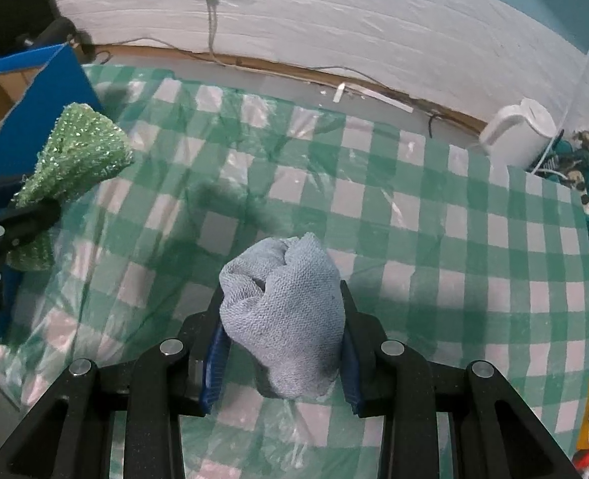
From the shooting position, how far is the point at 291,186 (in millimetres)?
287

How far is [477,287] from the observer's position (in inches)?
10.60

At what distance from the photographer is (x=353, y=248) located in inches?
10.94

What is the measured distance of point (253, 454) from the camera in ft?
0.647

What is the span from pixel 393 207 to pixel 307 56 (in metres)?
0.687

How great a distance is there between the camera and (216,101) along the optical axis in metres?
0.301

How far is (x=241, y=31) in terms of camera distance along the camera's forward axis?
73.9cm

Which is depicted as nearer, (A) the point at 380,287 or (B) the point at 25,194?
(B) the point at 25,194

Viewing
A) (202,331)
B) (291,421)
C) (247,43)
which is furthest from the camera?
(247,43)

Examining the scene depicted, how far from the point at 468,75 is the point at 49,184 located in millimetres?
897

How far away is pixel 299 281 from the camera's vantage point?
0.299 ft

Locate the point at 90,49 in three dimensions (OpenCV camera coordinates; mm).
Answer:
(-806, -735, 857)

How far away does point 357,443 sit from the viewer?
0.210 metres

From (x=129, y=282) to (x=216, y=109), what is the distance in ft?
0.636

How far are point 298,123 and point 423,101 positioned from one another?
68.7 cm

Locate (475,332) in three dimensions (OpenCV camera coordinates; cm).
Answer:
(17.4, 9.3, 25.3)

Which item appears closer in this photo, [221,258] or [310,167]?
[221,258]

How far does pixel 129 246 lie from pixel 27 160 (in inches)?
5.52

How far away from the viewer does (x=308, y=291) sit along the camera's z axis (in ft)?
0.300

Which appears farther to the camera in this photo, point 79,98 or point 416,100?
point 416,100

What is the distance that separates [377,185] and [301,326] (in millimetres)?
234

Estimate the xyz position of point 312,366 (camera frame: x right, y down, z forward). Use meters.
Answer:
(0.006, 0.039, 0.091)

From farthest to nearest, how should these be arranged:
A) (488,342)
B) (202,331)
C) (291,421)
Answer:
(488,342), (291,421), (202,331)
